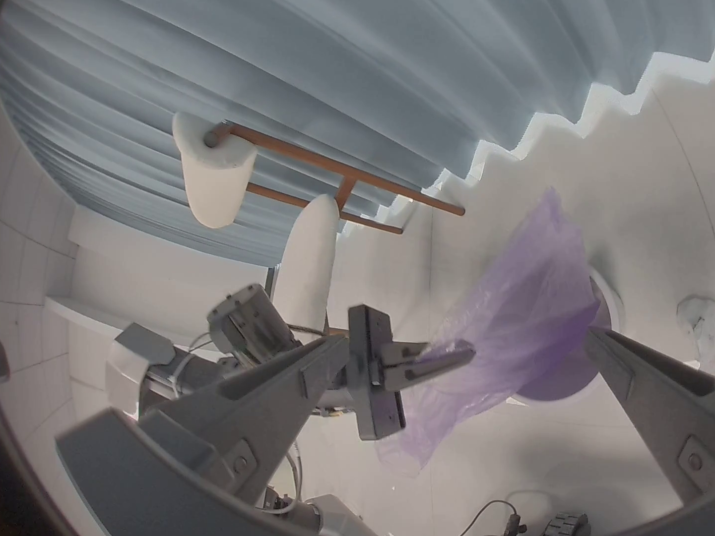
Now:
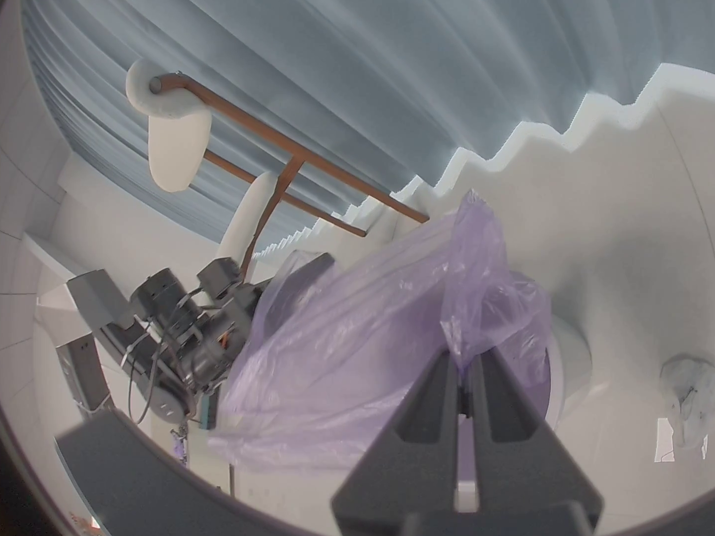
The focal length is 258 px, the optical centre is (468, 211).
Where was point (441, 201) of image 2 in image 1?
[472, 191]
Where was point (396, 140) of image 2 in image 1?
[428, 145]
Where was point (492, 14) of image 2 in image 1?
[512, 34]
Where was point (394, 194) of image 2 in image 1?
[425, 190]
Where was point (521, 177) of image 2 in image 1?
[544, 164]
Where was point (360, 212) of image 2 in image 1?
[392, 211]
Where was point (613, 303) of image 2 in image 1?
[634, 260]
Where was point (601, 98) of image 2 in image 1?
[605, 89]
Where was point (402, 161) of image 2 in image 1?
[435, 161]
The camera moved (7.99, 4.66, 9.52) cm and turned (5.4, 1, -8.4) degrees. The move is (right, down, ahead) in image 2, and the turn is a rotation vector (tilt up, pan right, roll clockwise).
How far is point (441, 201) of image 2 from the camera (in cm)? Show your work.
Same point in image 1: (472, 191)
Lens distortion: small
Without the rotation = (472, 191) rotated by (-5.4, -1, 8.4) degrees = (469, 216)
Disparity in x = 469 − 441 = 28 px
Pixels from centre = 469 − 468 = 1 px
Depth = (focal length × move right − pixels from centre × move ahead) / disparity = (258 × 7.99 − 1 × 9.52) / 28 = (2061.42 − 9.52) / 28 = 2051.9 / 28 = 73.3 cm
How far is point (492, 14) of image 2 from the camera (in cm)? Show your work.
Same point in image 1: (512, 34)
Lens distortion: too large to triangulate
Estimated depth ≈ 35.8 cm
